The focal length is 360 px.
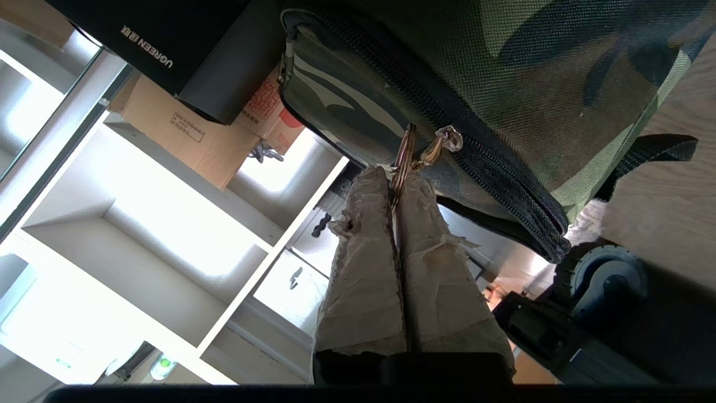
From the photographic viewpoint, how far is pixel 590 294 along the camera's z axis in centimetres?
60.6

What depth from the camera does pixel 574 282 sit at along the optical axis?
0.62 metres

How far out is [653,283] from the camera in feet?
1.91

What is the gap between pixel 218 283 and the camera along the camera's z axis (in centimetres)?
102.6

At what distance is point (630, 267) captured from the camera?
1.986ft

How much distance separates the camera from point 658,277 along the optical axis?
56.3cm

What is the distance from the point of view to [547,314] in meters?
0.64

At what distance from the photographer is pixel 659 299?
586 millimetres
